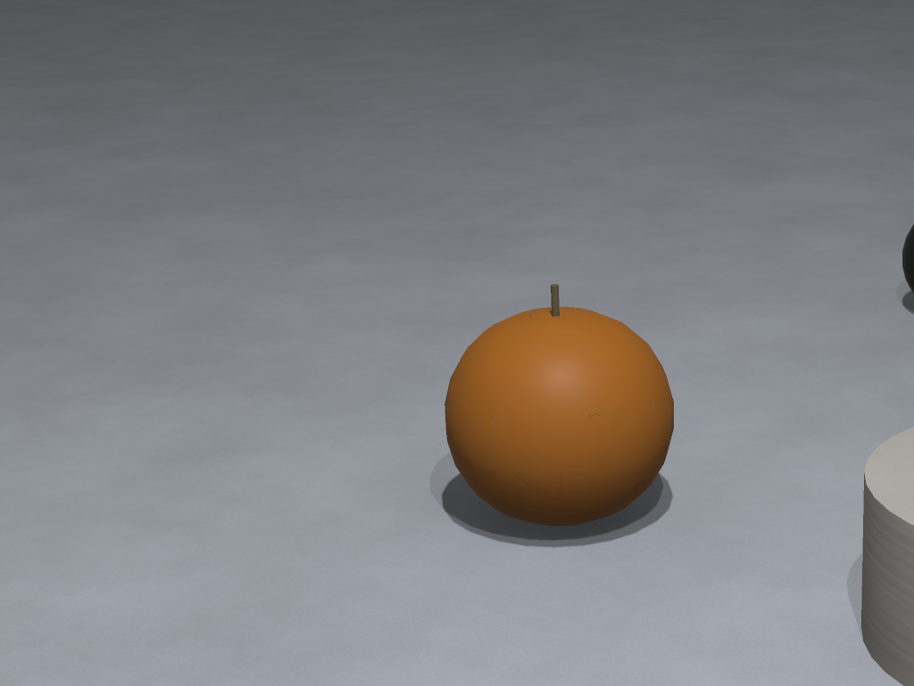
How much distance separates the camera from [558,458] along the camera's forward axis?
622 mm

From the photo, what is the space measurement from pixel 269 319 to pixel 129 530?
8.74 inches

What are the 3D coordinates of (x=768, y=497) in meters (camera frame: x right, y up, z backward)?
(0.103, -0.051, -0.671)

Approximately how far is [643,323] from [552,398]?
0.772 ft

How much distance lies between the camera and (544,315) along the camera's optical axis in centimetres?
64.6

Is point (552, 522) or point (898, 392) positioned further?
point (898, 392)

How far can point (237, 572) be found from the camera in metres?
0.636

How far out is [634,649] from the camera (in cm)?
57.5

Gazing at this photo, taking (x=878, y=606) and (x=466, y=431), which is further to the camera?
(x=466, y=431)

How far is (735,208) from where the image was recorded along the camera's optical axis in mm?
1015

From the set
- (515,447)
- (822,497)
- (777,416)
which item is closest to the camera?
(515,447)

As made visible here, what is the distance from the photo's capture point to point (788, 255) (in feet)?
3.060

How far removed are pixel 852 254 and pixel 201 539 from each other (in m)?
0.392

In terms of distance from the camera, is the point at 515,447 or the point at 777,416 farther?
the point at 777,416

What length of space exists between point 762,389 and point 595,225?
24.5cm

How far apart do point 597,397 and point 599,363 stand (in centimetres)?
1.1

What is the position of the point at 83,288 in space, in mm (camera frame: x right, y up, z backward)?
(-173, 25, -937)

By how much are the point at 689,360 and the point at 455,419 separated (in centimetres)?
18.8

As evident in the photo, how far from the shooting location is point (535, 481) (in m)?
0.627

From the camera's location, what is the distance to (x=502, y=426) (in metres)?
0.626

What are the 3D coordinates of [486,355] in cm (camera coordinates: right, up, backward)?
(0.9, -0.4, -63.8)

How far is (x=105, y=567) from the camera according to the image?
644mm

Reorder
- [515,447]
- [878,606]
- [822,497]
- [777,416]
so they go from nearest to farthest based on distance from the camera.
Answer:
[878,606] < [515,447] < [822,497] < [777,416]
